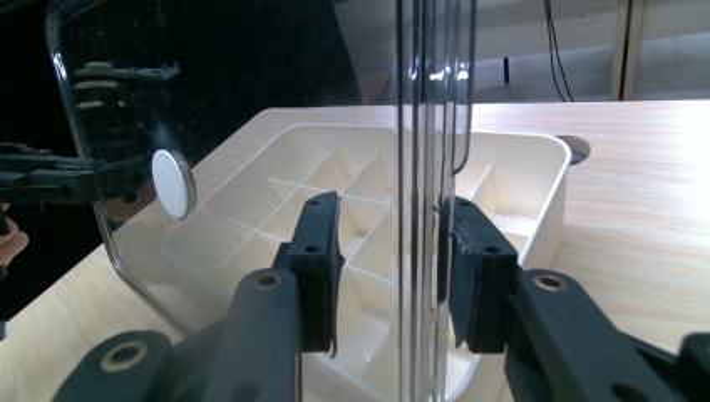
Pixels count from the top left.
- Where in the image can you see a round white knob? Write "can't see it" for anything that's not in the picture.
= (x=171, y=183)
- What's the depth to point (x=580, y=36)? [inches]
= 48.2
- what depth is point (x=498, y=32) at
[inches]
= 53.8
